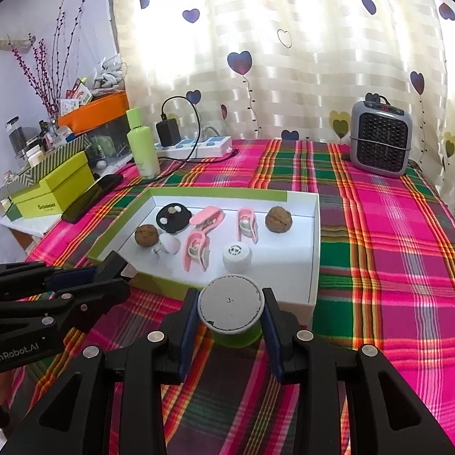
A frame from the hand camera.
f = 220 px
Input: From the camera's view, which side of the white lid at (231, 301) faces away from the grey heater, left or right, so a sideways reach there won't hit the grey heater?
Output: left
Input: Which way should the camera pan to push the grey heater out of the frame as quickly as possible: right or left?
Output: left
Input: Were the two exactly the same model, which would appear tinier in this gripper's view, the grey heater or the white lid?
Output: the grey heater
